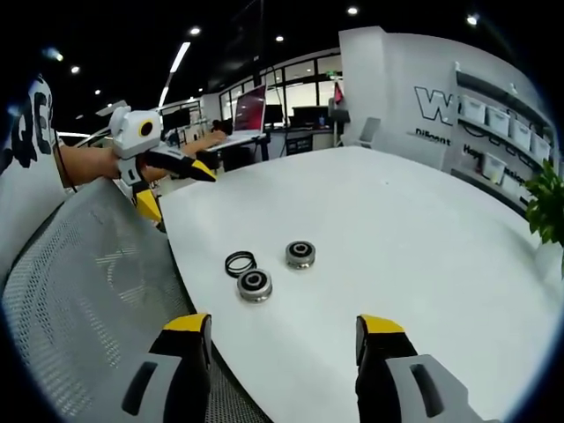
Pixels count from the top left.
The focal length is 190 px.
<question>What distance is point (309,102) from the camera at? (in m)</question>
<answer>3.298 m.</answer>
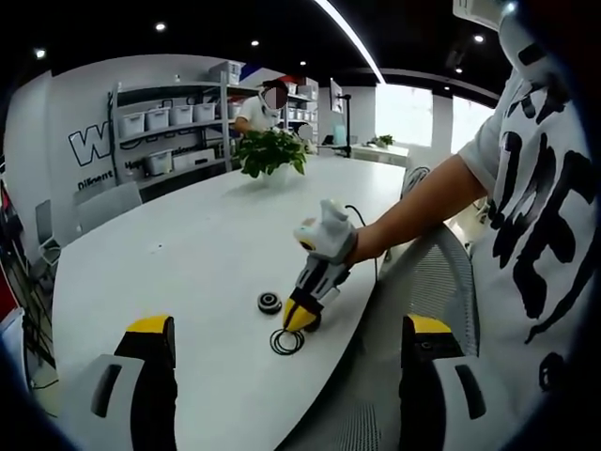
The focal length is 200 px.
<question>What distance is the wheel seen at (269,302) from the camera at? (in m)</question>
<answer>0.339 m.</answer>
